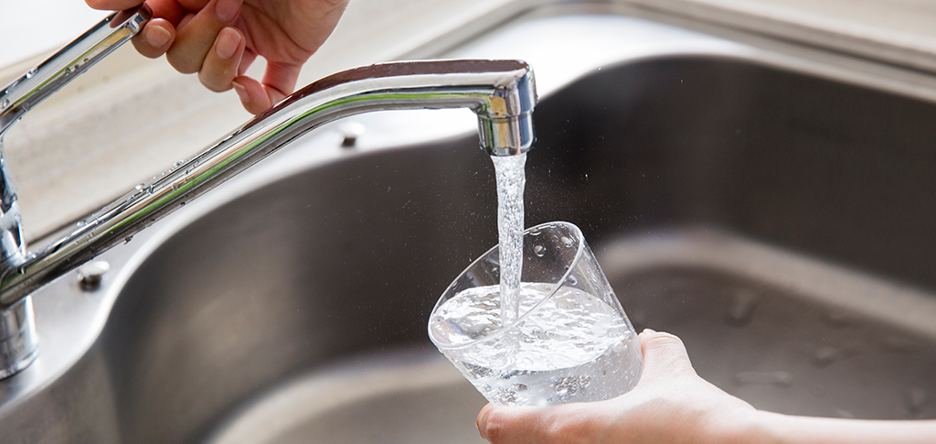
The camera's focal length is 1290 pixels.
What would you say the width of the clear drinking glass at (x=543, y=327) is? To fit around the clear drinking glass at (x=543, y=327), the fingers should spread 8.0 cm.
